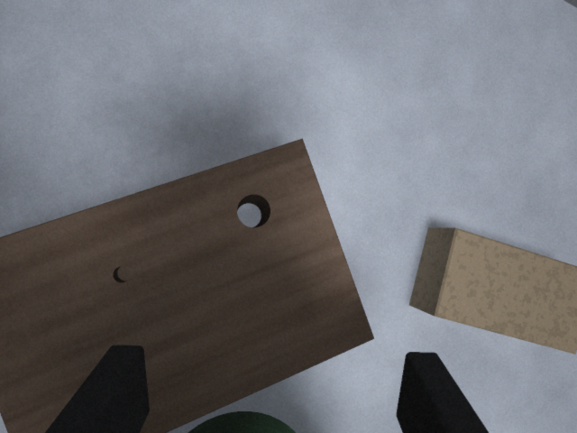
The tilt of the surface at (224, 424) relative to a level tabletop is 80°.
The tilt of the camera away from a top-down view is 10°.
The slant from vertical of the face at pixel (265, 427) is 9°.
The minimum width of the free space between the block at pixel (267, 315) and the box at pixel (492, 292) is 3 centimetres.
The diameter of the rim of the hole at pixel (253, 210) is 1 centimetre.
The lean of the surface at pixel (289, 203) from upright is 90°.
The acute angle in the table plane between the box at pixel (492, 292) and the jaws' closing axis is 14°.
